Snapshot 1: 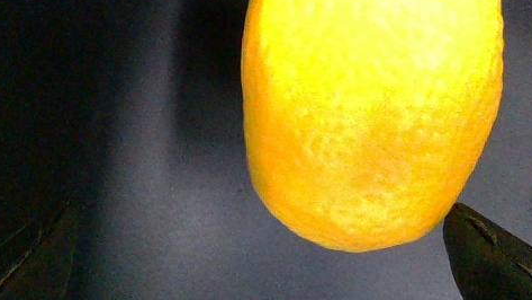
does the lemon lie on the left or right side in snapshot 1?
right

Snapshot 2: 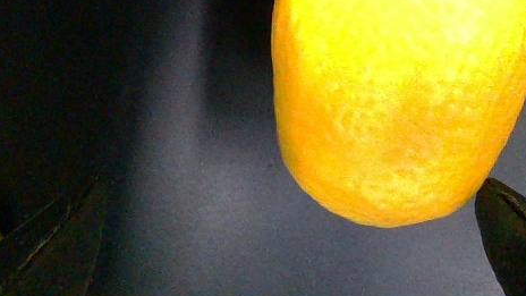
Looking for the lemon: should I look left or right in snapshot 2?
right

